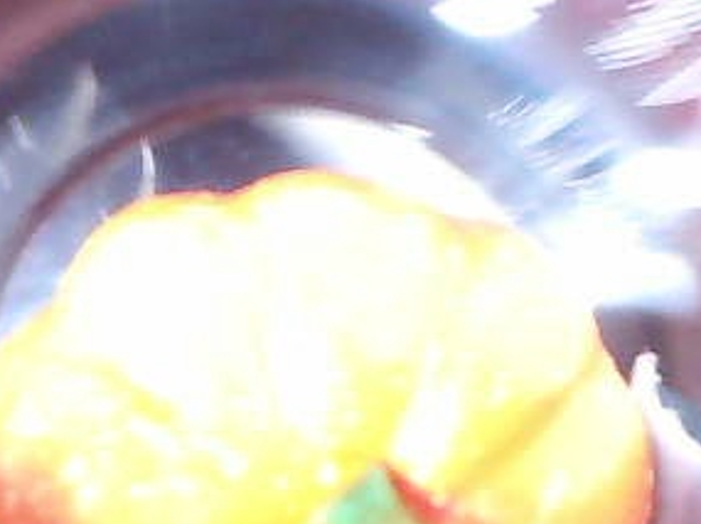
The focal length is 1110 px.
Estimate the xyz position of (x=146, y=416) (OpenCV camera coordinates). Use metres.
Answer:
(-0.018, 0.014, 0.100)

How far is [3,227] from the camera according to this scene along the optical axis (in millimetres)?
195

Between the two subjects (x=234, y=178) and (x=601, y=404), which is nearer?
(x=601, y=404)

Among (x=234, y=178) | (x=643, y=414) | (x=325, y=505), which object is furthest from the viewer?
(x=234, y=178)

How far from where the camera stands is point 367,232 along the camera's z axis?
10.8 cm

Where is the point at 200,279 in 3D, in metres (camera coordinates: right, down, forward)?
(-0.014, 0.002, 0.104)

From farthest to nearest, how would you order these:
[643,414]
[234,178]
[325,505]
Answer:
[234,178], [643,414], [325,505]

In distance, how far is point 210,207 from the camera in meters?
0.112

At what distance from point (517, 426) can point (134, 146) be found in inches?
4.54

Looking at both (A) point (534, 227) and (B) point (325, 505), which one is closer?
(B) point (325, 505)

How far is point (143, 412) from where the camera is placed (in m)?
0.101

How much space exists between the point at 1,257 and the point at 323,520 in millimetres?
115

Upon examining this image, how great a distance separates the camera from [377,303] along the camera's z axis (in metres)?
0.104

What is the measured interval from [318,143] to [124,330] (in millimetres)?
109

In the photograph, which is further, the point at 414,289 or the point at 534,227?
the point at 534,227

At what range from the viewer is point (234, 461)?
9.8 centimetres

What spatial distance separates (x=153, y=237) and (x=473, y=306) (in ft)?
0.104

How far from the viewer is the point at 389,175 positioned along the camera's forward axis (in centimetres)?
20.8

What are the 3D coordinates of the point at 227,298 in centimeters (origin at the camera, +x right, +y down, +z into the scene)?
(-1.1, 0.3, 10.3)

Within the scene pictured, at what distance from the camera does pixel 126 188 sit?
200 millimetres

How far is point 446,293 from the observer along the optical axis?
108 mm
